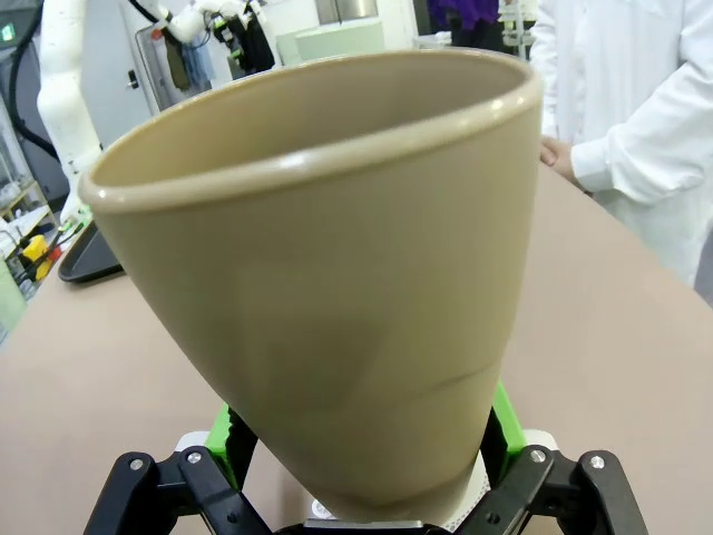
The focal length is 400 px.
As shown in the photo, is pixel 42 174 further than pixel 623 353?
Yes

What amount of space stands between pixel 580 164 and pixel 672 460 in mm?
448

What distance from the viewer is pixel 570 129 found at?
53.8cm

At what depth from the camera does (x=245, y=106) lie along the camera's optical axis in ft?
0.310

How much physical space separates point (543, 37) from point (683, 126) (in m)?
0.324

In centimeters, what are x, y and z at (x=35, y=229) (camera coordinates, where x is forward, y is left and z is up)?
(94.8, 101.1, 15.4)

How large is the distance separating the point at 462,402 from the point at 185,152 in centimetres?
8.2

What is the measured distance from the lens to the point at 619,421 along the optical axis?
0.156m

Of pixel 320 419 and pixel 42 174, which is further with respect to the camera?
pixel 42 174

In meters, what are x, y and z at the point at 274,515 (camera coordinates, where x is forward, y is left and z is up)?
(0.155, 0.039, -0.104)

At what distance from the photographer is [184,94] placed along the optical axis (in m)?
3.477

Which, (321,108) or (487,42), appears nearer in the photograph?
(321,108)

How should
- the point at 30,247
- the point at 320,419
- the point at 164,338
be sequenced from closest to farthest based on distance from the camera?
1. the point at 320,419
2. the point at 164,338
3. the point at 30,247

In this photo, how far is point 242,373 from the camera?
2.47 inches

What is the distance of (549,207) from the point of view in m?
0.309

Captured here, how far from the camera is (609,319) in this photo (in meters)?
0.206

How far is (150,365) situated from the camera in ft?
0.809

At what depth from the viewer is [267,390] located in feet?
0.213

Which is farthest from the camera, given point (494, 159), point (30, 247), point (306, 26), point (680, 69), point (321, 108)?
point (306, 26)

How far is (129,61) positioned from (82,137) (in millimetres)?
3465

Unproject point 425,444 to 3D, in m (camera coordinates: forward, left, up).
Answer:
(0.080, -0.013, -0.035)

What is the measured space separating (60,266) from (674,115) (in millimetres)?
733

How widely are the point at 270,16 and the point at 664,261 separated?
400.4cm
